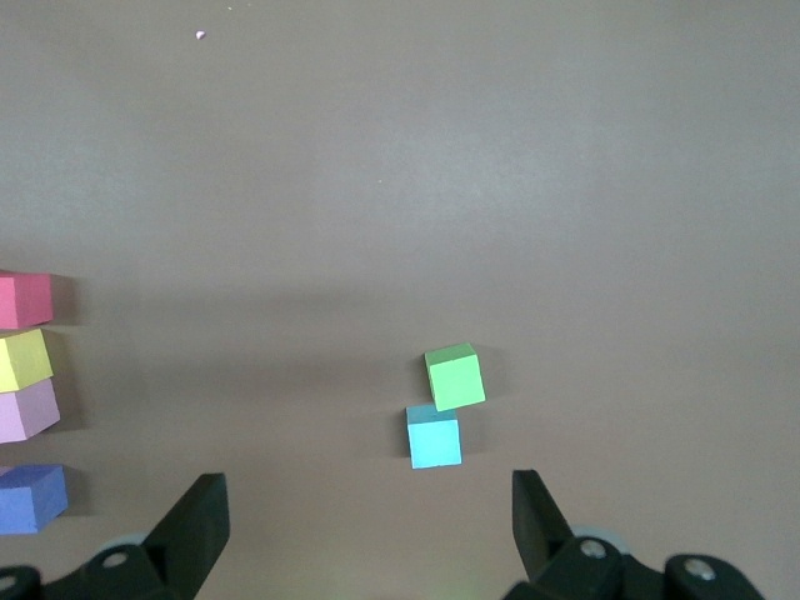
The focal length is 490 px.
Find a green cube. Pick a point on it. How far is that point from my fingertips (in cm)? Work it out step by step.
Where the fingertips would meet: pixel (371, 478), depth: about 16.4 cm
Green cube: pixel (454, 369), depth: about 57.2 cm
Ahead = object depth - fingertip depth = 57.2 - 16.4 = 40.8 cm
Right of the fingertips: about 7.1 cm
Down from the fingertips: about 2.0 cm
Distance = sqrt(ahead^2 + right^2 + down^2) = sqrt(40.8^2 + 7.1^2 + 2.0^2) = 41.5 cm
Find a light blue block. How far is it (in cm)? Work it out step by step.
Pixel: (434, 443)
Edge pixels: (430, 404), (437, 465)
Apparent size = sqrt((437 - 430)^2 + (465 - 404)^2) = 61 px
True size: about 7.5 cm
Distance from the camera = focal length * true size / apparent size = 490 * 7.5 / 61 = 60.2 cm
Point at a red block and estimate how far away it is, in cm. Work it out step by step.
Pixel: (26, 296)
Edge pixels: (26, 274), (26, 326)
Apparent size = 326 - 274 = 52 px
True size: about 6.1 cm
Distance from the camera = focal length * true size / apparent size = 490 * 6.1 / 52 = 57.5 cm
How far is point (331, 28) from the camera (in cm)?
56.1
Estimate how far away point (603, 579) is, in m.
0.09
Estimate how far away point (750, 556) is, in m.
0.69
